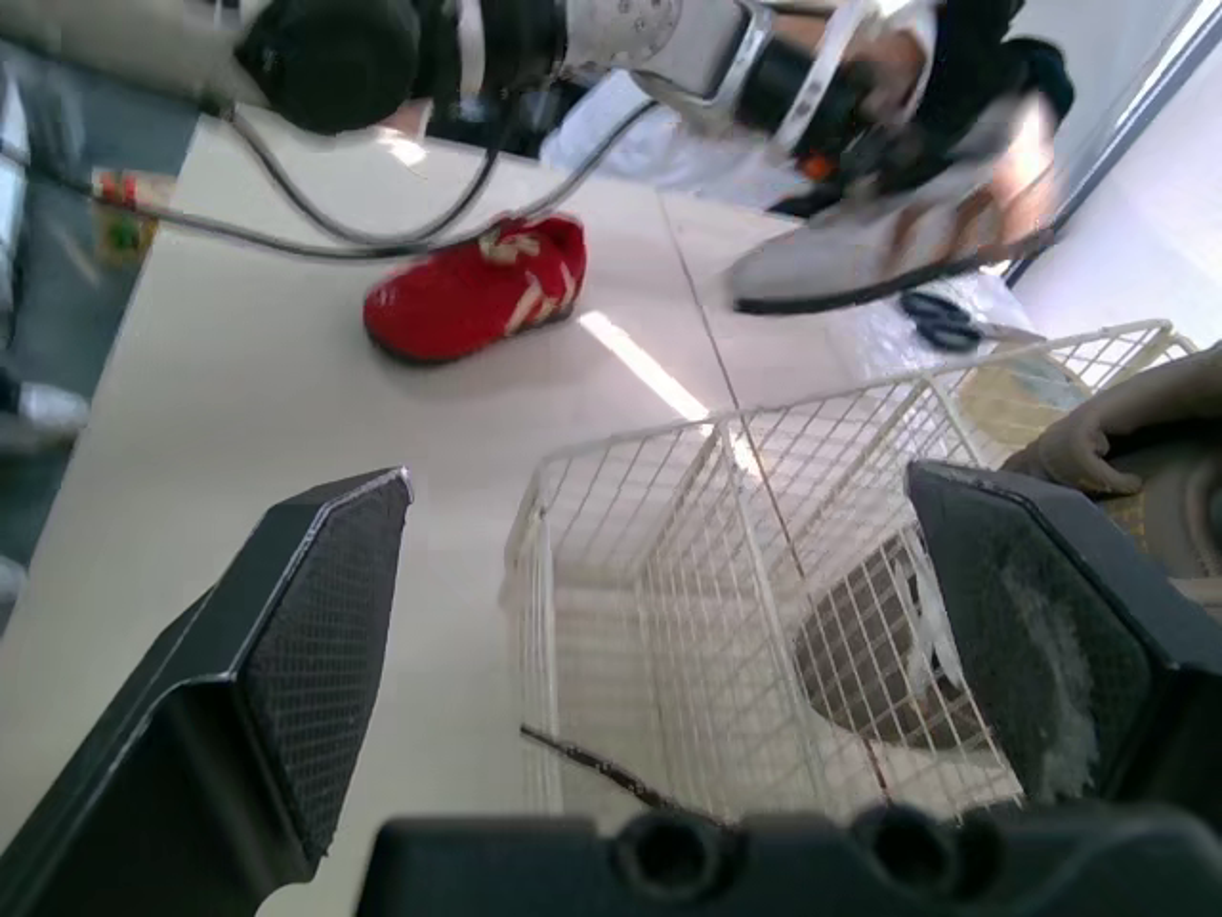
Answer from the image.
Input: Width of the small red shoe please. Report lengths in centimetres. Answer in JSON.
Output: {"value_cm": 6.4}
Input: What's the overall length of the small red shoe, in centimetres? Answer in JSON.
Output: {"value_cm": 15.1}
